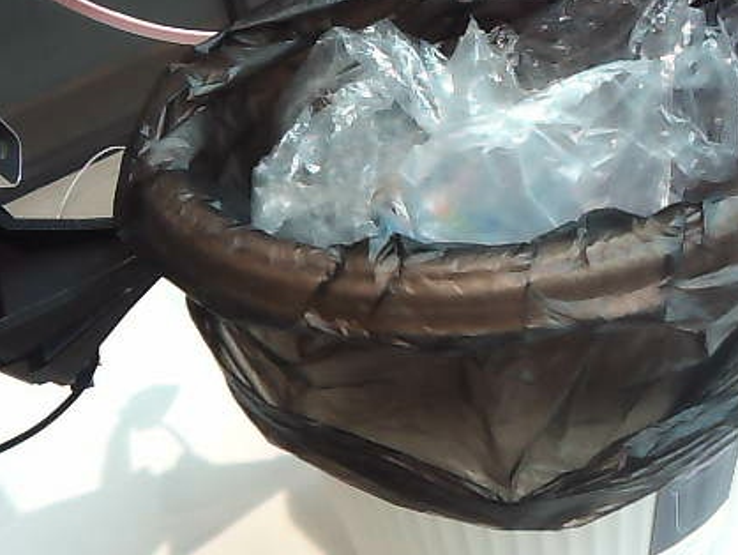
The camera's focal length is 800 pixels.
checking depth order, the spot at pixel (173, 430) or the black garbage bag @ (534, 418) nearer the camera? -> black garbage bag @ (534, 418)
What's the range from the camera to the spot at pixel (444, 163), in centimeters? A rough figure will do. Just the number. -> 24
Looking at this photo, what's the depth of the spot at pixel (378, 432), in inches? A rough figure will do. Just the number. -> 9
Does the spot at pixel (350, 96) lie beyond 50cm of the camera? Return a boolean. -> false
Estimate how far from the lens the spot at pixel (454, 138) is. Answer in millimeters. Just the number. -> 238
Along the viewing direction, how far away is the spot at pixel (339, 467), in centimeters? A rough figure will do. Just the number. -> 26
